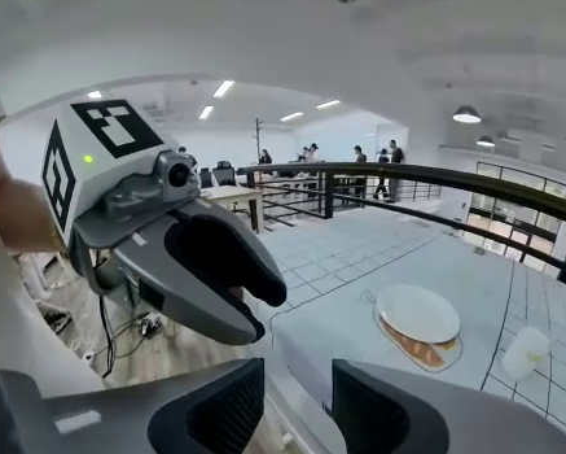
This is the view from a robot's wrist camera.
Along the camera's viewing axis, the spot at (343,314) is twelve inches out.
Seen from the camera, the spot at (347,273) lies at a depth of seventeen inches.
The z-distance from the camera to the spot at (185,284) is four inches.
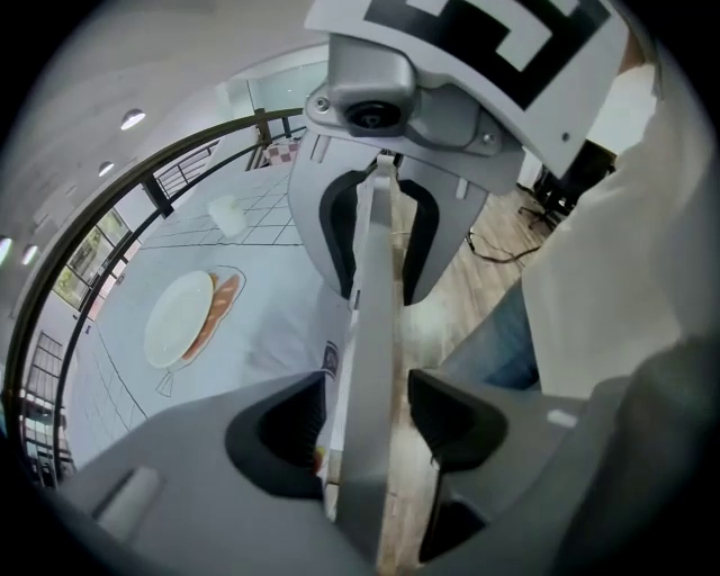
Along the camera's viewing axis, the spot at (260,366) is six inches out.
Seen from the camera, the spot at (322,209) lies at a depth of four inches.
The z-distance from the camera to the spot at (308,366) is six inches.
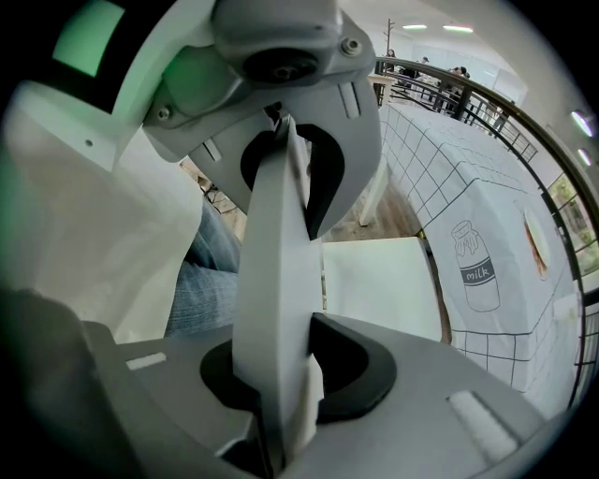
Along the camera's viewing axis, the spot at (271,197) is three inches out.
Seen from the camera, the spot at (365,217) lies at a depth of thirty-four inches.
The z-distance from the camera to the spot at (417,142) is eleven inches.
